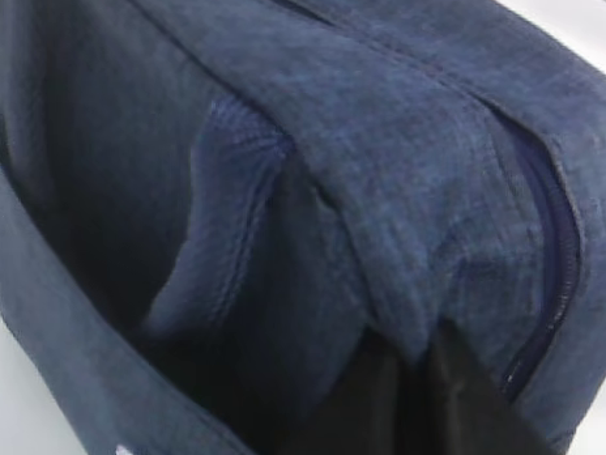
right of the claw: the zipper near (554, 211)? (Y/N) Y
